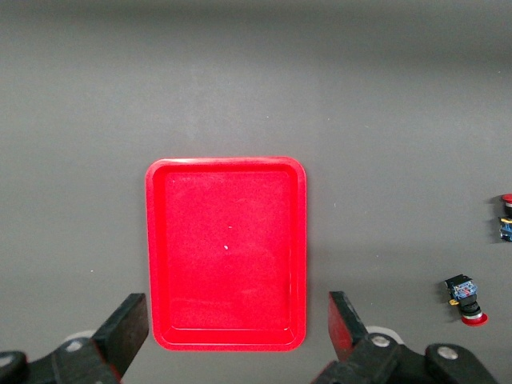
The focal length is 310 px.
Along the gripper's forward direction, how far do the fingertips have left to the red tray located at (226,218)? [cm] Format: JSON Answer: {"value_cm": 37.6}
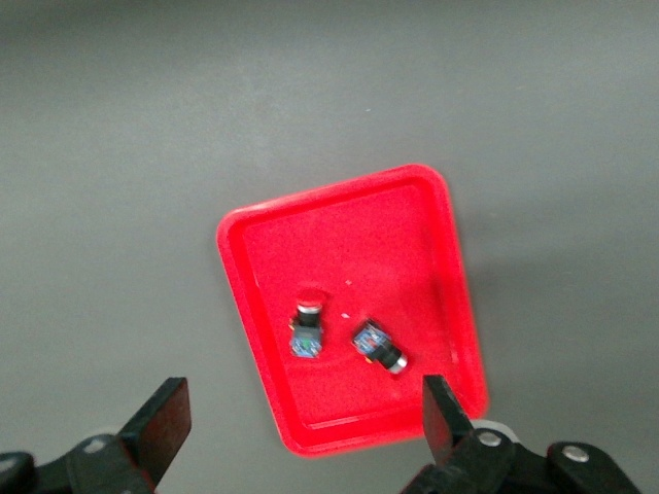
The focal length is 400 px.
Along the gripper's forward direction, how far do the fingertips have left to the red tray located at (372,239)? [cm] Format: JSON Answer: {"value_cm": 31.5}
